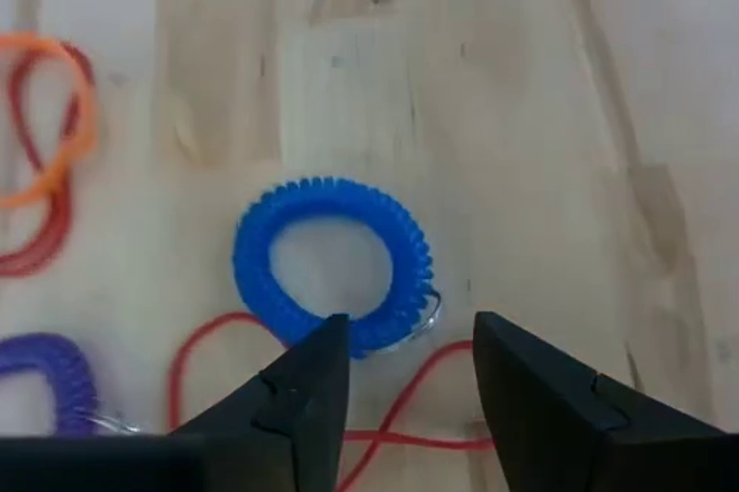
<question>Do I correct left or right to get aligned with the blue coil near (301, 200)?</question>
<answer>left</answer>
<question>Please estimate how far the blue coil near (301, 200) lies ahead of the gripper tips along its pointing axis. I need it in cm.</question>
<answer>3.6cm</answer>
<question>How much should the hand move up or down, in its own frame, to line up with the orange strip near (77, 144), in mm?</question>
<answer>up by 37mm</answer>
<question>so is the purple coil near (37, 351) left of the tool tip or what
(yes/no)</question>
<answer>yes</answer>
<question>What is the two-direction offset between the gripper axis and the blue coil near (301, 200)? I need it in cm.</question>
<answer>left by 3.1cm, up by 2.4cm</answer>
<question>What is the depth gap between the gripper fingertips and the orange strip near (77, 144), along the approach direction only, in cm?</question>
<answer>6.0cm</answer>
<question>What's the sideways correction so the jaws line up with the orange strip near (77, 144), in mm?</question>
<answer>left by 107mm</answer>
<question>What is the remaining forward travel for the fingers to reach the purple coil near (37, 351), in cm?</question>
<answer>1.6cm</answer>
